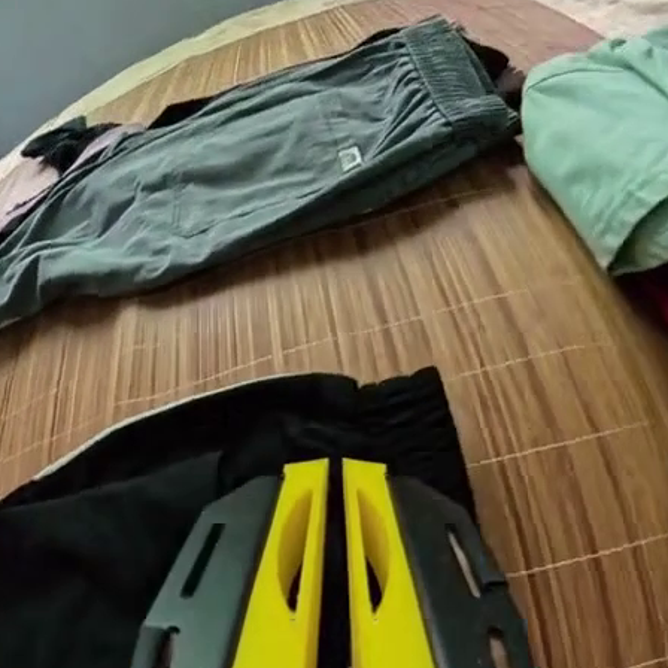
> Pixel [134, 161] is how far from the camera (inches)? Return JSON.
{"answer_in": 18.4}
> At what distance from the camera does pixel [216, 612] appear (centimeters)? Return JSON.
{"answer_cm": 6.3}
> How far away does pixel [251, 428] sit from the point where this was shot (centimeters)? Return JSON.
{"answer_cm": 23.4}
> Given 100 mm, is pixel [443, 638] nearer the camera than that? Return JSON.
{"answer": true}
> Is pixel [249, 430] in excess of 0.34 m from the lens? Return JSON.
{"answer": false}
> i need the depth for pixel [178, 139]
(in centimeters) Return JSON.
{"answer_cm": 47.0}
